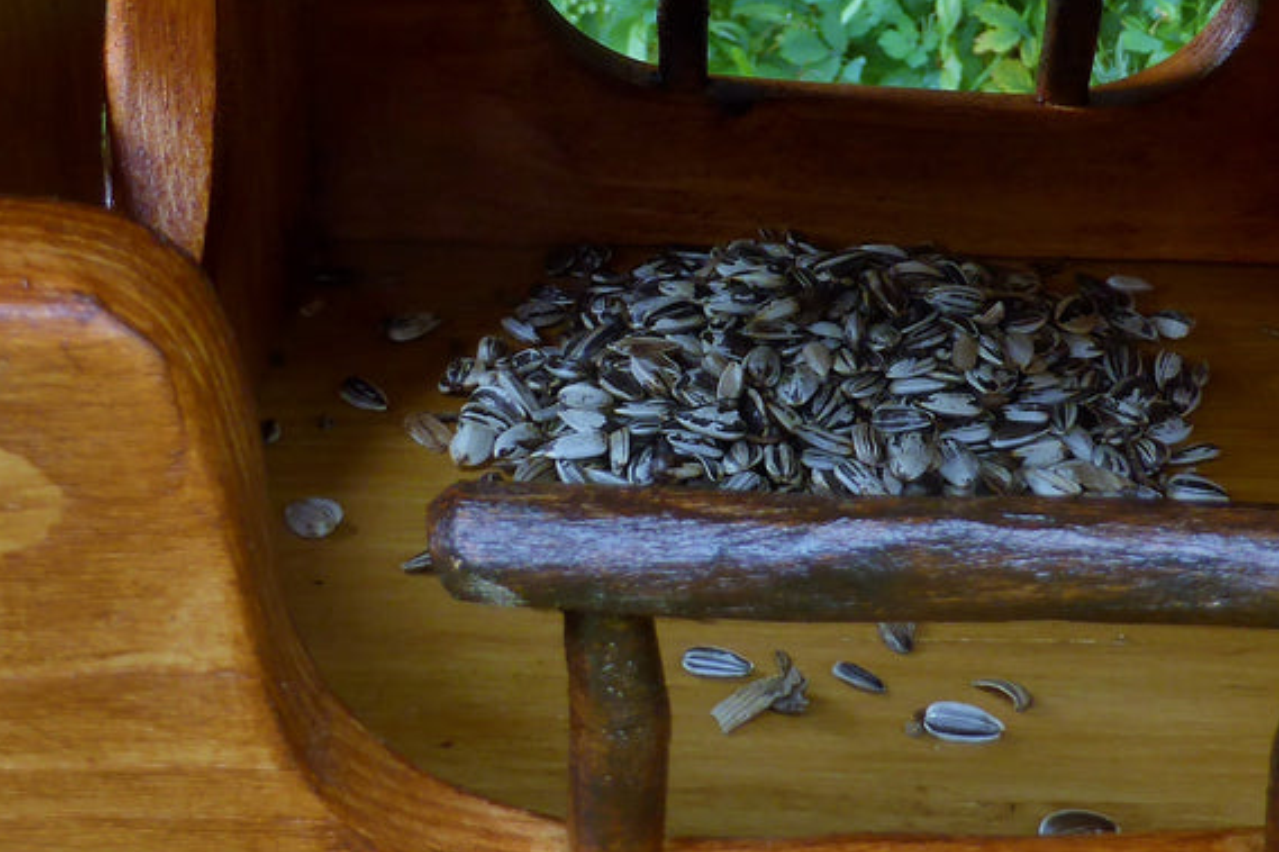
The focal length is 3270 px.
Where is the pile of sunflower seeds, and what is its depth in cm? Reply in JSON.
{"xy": [837, 378], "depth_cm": 52.4}
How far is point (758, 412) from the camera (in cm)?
51.6
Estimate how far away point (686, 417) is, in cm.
51.2
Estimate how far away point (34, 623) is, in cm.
35.2
